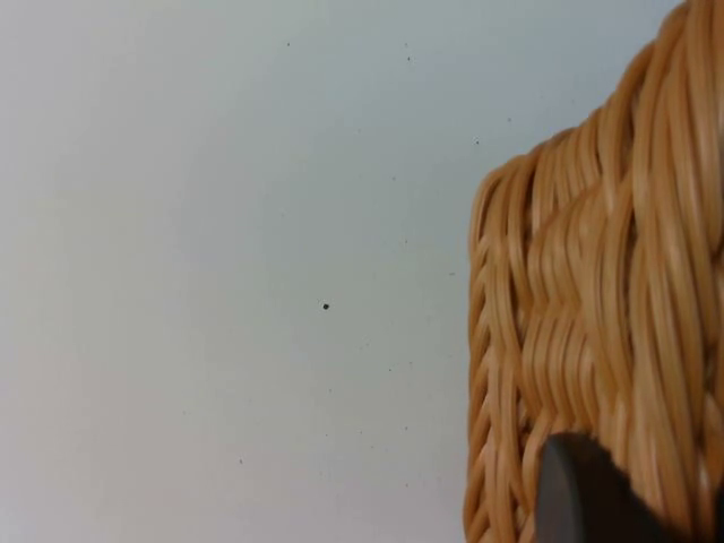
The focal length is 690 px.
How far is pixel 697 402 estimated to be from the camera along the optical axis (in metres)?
0.095

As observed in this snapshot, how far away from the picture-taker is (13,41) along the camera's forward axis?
0.866ft

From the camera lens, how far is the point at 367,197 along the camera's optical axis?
0.309 meters

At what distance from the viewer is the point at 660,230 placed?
97 millimetres

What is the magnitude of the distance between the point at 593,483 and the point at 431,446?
209 millimetres

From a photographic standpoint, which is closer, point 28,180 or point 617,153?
point 617,153

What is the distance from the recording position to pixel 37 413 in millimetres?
247

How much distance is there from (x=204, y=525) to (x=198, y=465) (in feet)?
0.072

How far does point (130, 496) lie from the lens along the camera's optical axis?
10.04 inches

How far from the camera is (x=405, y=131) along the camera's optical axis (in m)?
0.321

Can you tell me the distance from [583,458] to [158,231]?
0.209 meters

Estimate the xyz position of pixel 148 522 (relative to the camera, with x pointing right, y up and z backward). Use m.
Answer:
(-0.080, -0.087, -0.256)

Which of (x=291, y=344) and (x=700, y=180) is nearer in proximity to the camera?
(x=700, y=180)

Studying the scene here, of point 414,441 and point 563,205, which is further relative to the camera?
point 414,441

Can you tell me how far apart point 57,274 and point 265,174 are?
90 millimetres

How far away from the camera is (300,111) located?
11.95 inches

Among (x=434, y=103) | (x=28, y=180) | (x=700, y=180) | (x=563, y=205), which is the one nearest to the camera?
(x=700, y=180)

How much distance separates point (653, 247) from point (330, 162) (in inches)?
8.68

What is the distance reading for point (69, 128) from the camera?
0.875 ft

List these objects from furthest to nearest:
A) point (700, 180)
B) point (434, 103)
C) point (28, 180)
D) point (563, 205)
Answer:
1. point (434, 103)
2. point (28, 180)
3. point (563, 205)
4. point (700, 180)

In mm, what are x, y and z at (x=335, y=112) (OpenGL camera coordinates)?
(-14, 76, -310)

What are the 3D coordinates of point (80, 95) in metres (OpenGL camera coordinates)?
(-0.110, 0.073, -0.270)

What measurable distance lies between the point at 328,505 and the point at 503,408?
6.41 inches
